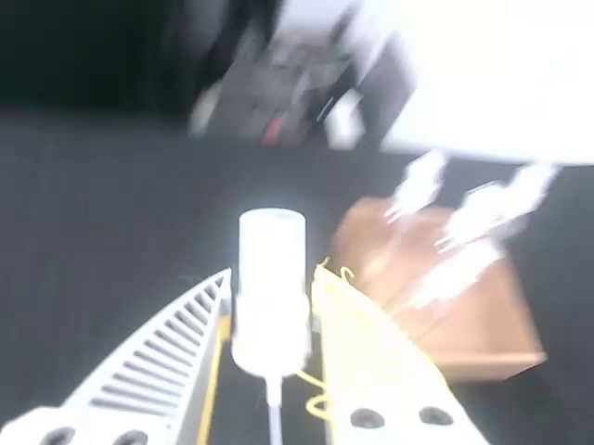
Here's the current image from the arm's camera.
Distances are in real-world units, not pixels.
distance from the spot at pixel x=435, y=350 to the spot at pixel x=443, y=57 ... 38.1 in
which nearer the spot at pixel x=575, y=423 vs the spot at pixel x=443, y=57 ... The spot at pixel x=575, y=423
distance camera to the spot at pixel x=435, y=350 ... 16.3 in
sensor-to-spot at pixel x=530, y=386 distance ... 16.4 in
range the spot at pixel x=182, y=180 to the spot at pixel x=357, y=157 ... 8.9 in
depth reading for the spot at pixel x=575, y=337 ... 18.2 in
measured depth of the spot at pixel x=182, y=180 ... 18.1 in
